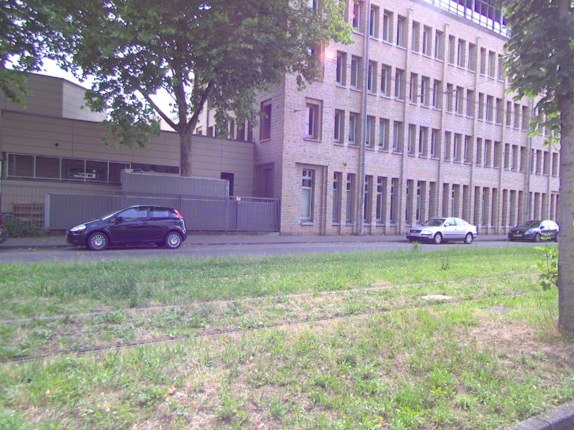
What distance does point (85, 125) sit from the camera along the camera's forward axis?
1993 cm

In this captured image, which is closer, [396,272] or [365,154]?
[396,272]

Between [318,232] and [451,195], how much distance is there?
1325cm

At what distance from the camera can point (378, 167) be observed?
26780mm

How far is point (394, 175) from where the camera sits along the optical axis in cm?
2782

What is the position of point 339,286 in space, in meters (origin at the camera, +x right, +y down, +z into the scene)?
(0.95, 1.25, 7.64)

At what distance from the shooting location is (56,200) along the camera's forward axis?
16.7 meters

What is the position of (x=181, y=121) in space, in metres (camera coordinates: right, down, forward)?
(-5.14, -4.38, 20.18)

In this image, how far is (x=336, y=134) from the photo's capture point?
25293mm

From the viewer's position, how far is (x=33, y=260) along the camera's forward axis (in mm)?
9161

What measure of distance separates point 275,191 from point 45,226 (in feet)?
36.8

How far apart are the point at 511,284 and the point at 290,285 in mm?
4679

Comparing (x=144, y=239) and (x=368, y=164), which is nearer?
(x=144, y=239)

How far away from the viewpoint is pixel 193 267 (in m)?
9.16

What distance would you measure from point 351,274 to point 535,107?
187 inches

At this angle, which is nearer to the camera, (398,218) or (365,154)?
(365,154)

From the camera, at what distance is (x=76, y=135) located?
1972 centimetres

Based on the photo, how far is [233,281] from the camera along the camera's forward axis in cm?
756

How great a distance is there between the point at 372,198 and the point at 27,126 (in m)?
19.1

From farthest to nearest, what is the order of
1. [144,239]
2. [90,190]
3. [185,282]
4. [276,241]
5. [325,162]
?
1. [325,162]
2. [90,190]
3. [276,241]
4. [144,239]
5. [185,282]

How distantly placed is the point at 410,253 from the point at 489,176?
75.7 feet

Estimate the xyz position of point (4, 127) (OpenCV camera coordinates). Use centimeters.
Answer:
(-1249, -374, 1812)

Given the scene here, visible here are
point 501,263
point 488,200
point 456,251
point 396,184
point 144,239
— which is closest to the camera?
point 501,263
